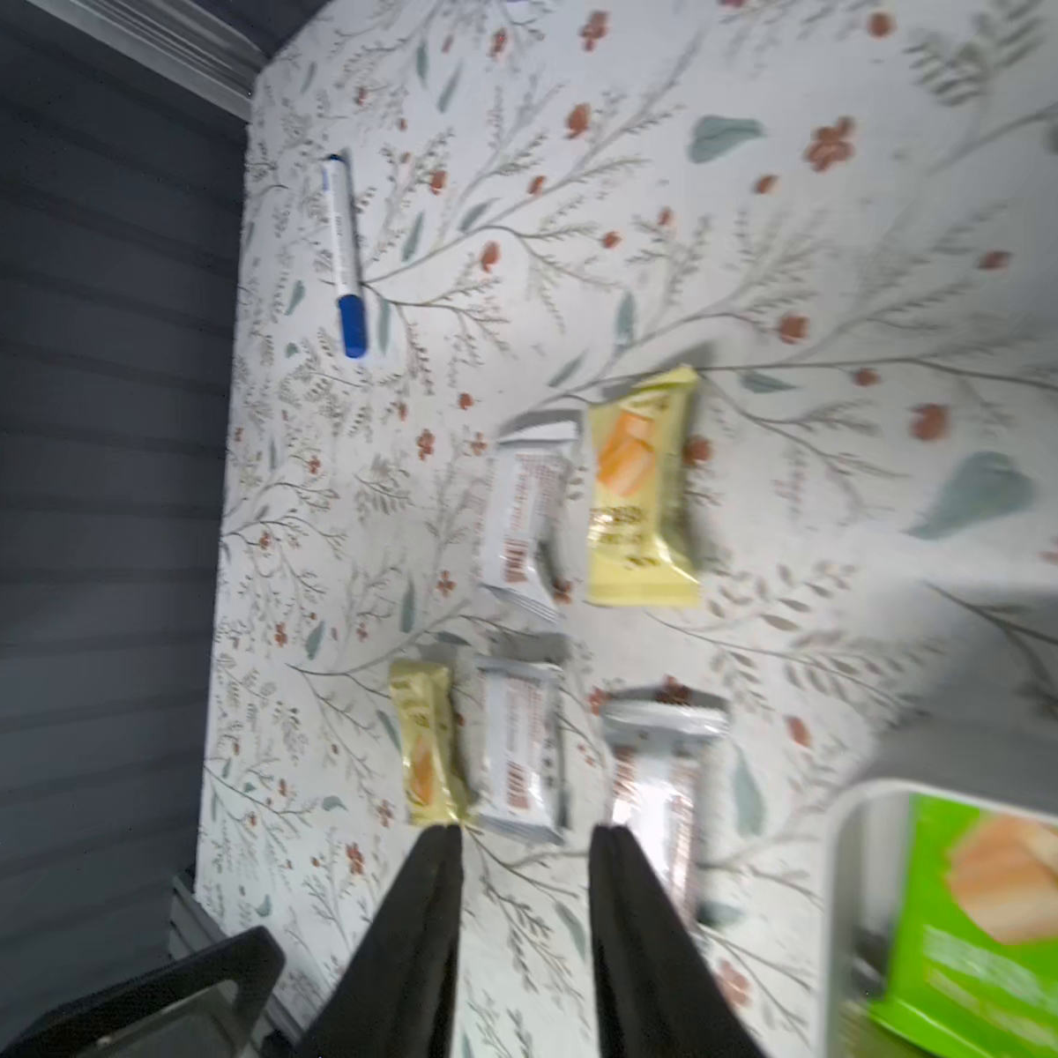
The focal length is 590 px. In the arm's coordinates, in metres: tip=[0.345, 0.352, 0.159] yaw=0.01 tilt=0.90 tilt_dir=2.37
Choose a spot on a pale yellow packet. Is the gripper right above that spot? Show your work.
Pale yellow packet: at (636, 538)
Spot straight below the gripper: (821, 720)
Error right in the image: about -0.059 m
Error up in the image: about 0.061 m
Image right, in the arm's axes = (cos(yaw), sin(yaw)) = (cos(0.01), sin(0.01)) = (1.000, 0.010)
Image up, in the arm's axes = (-sin(yaw), cos(yaw)) = (-0.010, 1.000)
Move = error right * image right + error up * image up = -0.059 * (1.000, 0.010) + 0.061 * (-0.010, 1.000) = (-0.060, 0.060) m
New position = tip + move = (0.345, 0.352) + (-0.060, 0.060) = (0.285, 0.412) m
Length of the move = sqrt((-0.060)^2 + 0.060^2) = 0.085 m
Lined up (within 0.02 m)? 0.085 >= 0.02, so no
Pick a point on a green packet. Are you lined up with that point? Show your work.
Green packet: at (1011, 887)
Spot straight below the gripper: (821, 720)
Error right in the image: about 0.051 m
Error up in the image: about -0.029 m
Image right, in the arm's axes = (cos(yaw), sin(yaw)) = (cos(0.01), sin(0.01)) = (1.000, 0.010)
Image up, in the arm's axes = (-sin(yaw), cos(yaw)) = (-0.010, 1.000)
Move = error right * image right + error up * image up = 0.051 * (1.000, 0.010) + (-0.029) * (-0.010, 1.000) = (0.051, -0.028) m
New position = tip + move = (0.345, 0.352) + (0.051, -0.028) = (0.396, 0.324) m
Length of the move = sqrt(0.051^2 + (-0.028)^2) = 0.058 m
Lined up (within 0.02 m)? 0.058 >= 0.02, so no
